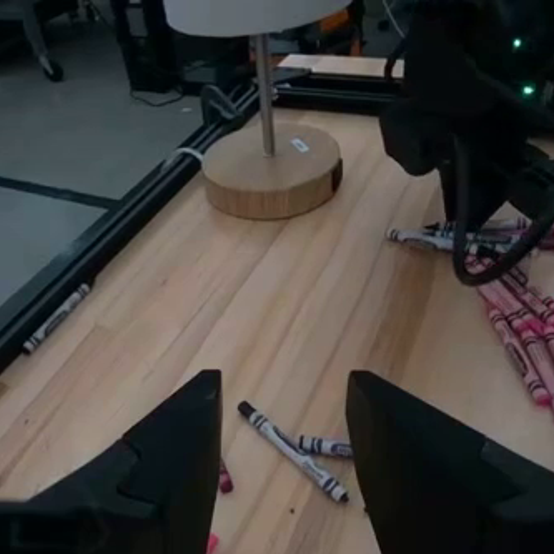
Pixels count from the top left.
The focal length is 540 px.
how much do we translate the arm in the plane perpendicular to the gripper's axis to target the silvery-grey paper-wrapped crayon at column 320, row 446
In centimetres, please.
3.8 cm right / 13.6 cm down
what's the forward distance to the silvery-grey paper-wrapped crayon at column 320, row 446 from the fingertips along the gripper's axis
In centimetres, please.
18.0 cm
